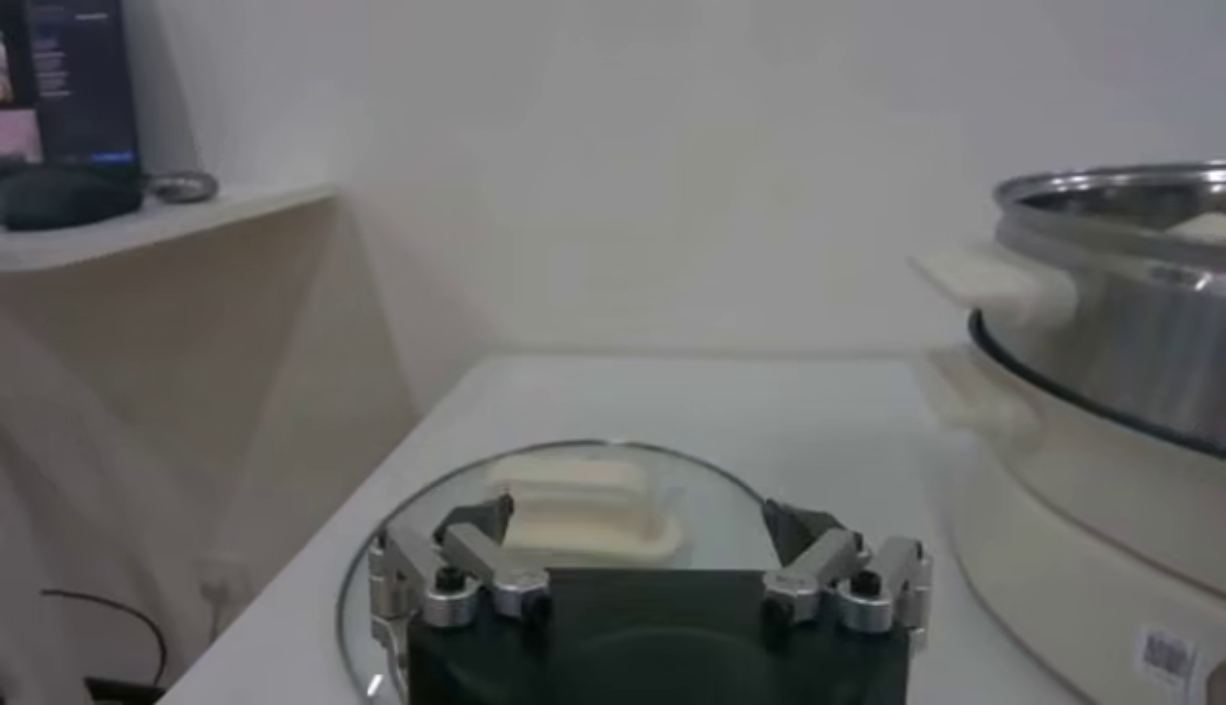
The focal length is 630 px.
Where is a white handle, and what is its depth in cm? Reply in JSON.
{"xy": [985, 278], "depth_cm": 26.5}
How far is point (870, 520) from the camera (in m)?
0.42
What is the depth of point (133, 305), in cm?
80.1
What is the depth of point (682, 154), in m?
0.63
